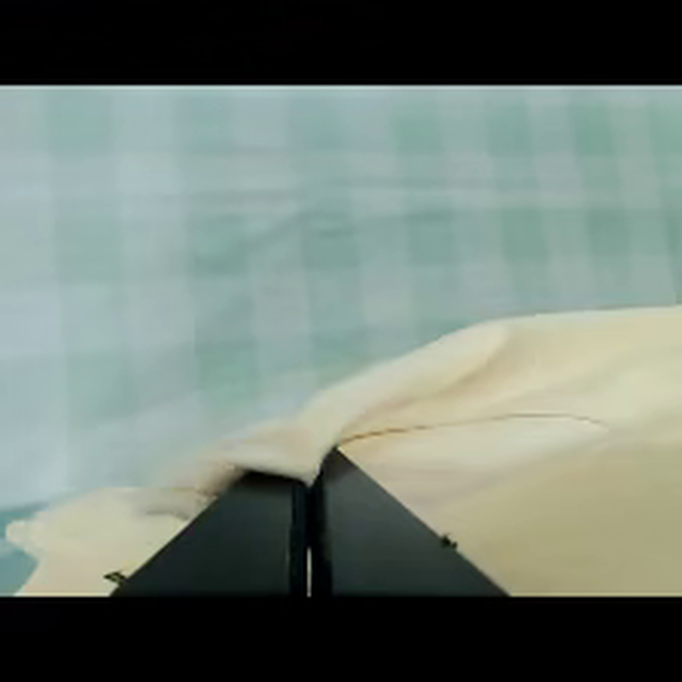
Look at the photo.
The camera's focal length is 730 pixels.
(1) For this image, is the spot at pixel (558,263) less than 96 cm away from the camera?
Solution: yes
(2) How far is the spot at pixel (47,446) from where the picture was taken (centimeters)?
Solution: roughly 40.7 cm
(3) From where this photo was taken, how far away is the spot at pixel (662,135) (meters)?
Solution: roughly 0.588 m
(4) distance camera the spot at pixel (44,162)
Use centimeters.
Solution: roughly 42.6 cm
